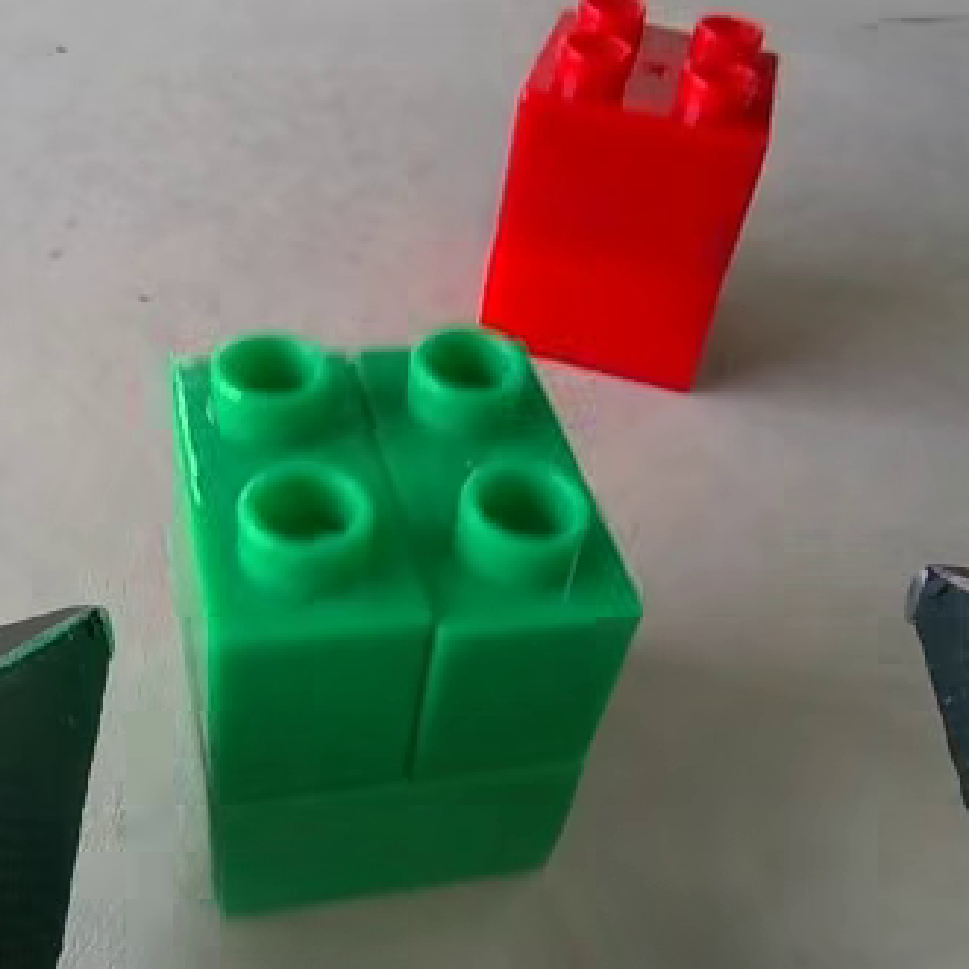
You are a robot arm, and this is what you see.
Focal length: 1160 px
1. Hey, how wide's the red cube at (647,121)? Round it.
3 centimetres
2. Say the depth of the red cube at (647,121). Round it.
14 centimetres
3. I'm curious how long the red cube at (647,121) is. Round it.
5 centimetres
